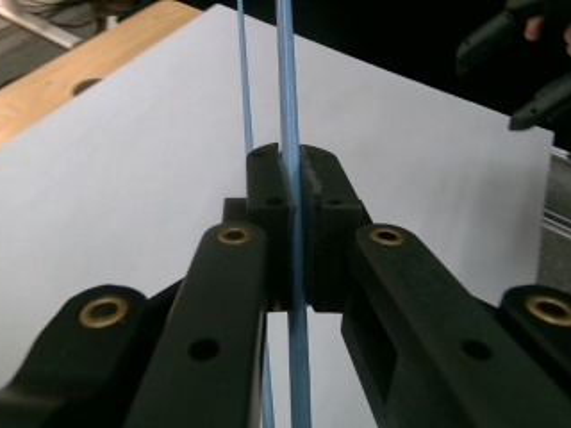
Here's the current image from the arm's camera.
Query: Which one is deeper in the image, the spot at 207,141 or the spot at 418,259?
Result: The spot at 207,141
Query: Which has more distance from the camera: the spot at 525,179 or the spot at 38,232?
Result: The spot at 525,179
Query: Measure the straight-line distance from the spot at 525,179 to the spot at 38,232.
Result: 495mm
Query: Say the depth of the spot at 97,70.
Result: 478mm
